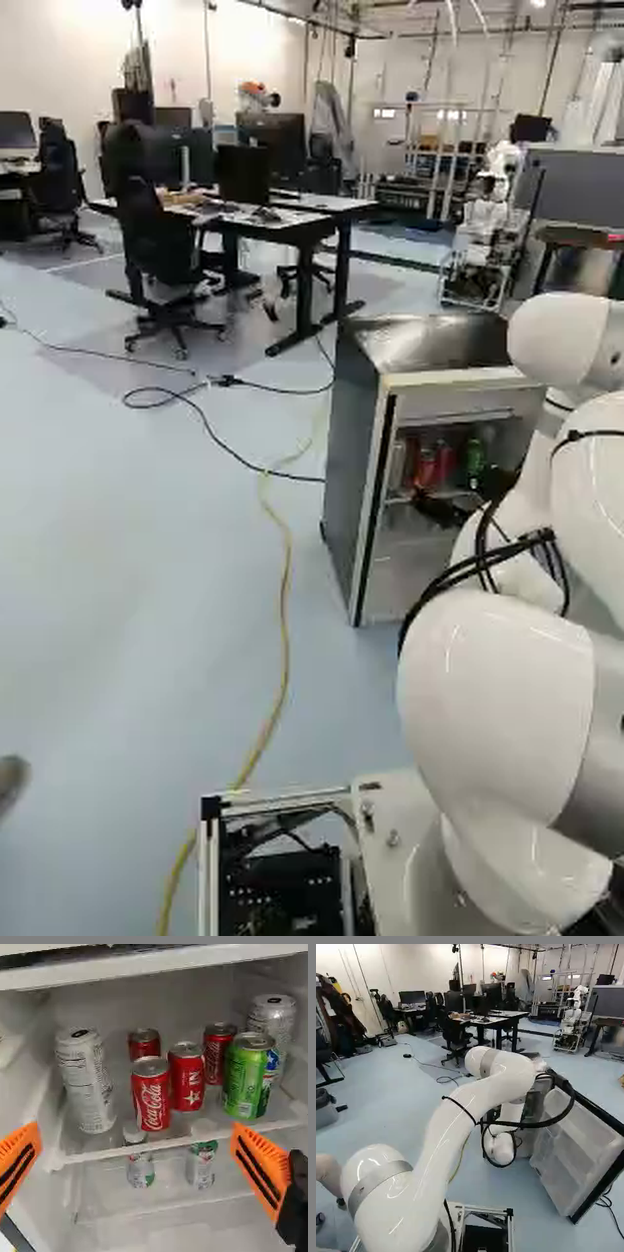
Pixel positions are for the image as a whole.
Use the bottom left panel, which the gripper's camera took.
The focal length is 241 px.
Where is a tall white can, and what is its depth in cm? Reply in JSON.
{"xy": [85, 1081], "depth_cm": 31.5}
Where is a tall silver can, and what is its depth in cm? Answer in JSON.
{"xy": [273, 1016], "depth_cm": 32.9}
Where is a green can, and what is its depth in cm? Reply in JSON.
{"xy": [247, 1077], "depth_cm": 31.8}
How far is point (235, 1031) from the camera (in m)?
0.396
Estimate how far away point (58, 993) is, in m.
0.482
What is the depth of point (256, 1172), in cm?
14.3
